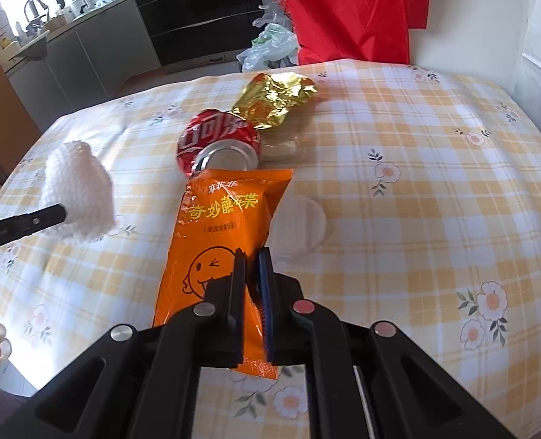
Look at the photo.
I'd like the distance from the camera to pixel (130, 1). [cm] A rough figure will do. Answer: roughly 119 centimetres
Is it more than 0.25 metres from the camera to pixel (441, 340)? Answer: no
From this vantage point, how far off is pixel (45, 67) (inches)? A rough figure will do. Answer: roughly 35 inches
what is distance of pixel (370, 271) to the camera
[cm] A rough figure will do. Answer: roughly 21 centimetres
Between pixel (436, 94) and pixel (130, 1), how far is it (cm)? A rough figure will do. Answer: roughly 204 centimetres
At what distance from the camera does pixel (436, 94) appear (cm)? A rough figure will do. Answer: roughly 33 centimetres
